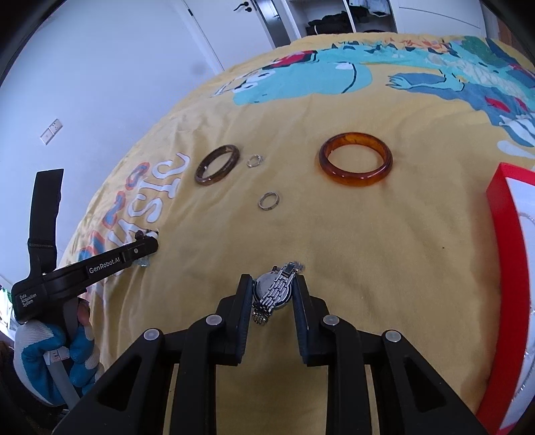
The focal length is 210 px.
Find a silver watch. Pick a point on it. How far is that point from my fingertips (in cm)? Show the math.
Where the fingertips would meet: pixel (273, 286), depth ~ 12.9 cm
Silver watch: pixel (273, 291), depth ~ 11.2 cm
Forward = object depth - fingertip depth = 11.2 - 12.9 = -1.7 cm
Right of the fingertips ~ -0.1 cm
Down from the fingertips ~ -0.2 cm
Straight-line distance = sqrt(forward**2 + right**2 + down**2) = sqrt((-1.7)**2 + (-0.1)**2 + (-0.2)**2) = 1.7 cm
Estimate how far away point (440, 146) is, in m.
0.152
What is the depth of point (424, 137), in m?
0.166
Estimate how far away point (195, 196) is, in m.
0.252
